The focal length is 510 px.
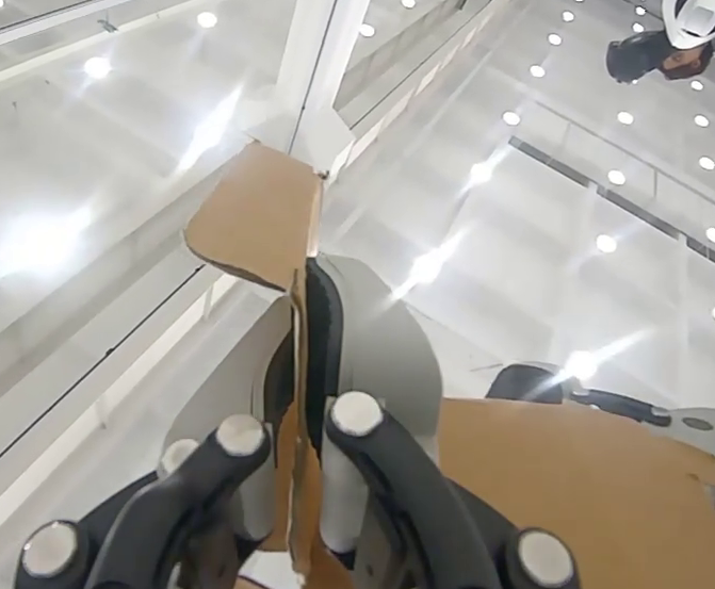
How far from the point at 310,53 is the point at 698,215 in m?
4.475

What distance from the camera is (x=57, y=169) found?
4.411 metres

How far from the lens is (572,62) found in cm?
711.6

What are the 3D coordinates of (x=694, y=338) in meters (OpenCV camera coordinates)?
(3.121, 0.411, 5.118)

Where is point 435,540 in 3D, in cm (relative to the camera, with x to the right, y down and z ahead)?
(1.1, 3.4, 7.1)

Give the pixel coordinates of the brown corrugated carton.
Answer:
[579,487]

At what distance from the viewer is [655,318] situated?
5212 millimetres

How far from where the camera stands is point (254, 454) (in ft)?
0.274

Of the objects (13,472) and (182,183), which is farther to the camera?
(182,183)

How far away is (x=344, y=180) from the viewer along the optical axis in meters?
5.892

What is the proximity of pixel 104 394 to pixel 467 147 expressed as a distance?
482.2 cm

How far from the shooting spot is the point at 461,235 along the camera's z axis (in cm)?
557.4

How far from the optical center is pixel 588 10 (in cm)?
763.4

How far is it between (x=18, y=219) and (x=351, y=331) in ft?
16.382

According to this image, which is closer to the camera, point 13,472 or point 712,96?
point 13,472

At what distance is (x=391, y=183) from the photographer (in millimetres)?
5904

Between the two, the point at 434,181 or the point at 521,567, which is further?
the point at 434,181

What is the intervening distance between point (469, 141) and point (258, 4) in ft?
10.153
